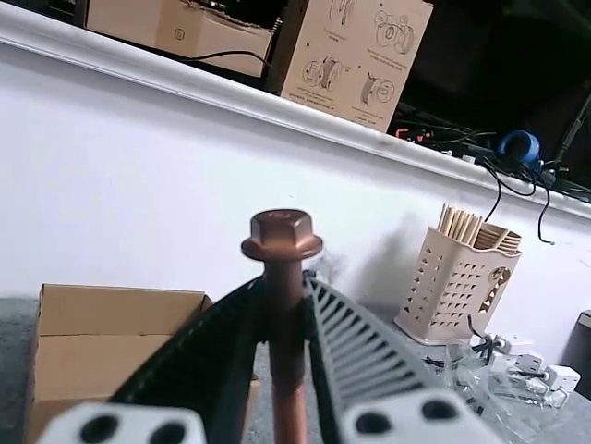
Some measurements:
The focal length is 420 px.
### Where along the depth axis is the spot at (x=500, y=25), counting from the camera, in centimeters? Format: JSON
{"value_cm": 107.7}

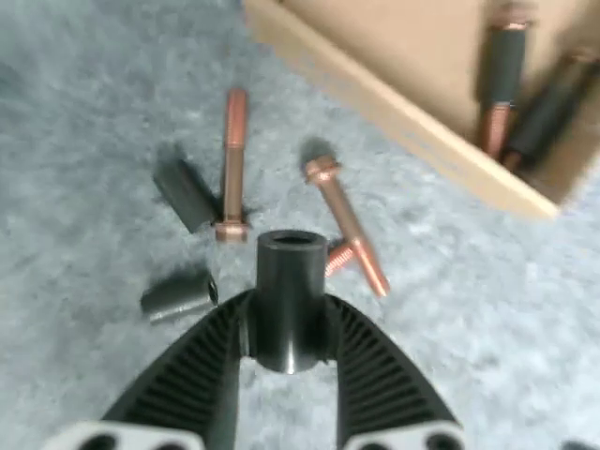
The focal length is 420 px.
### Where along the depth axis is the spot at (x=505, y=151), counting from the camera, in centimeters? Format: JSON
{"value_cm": 20.8}

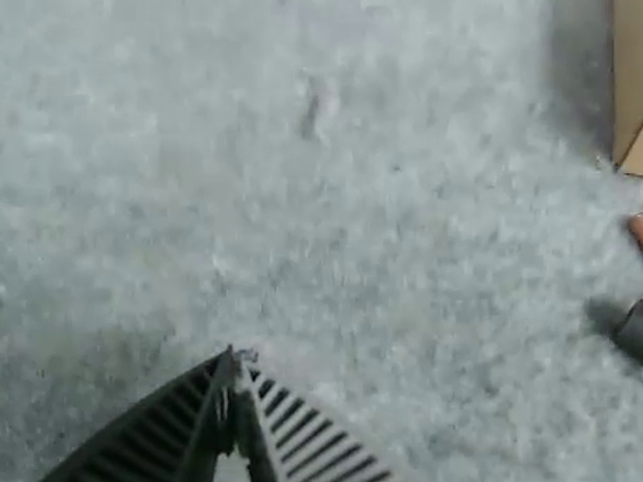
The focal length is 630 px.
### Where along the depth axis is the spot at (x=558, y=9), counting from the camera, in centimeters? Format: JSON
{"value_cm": 34.3}

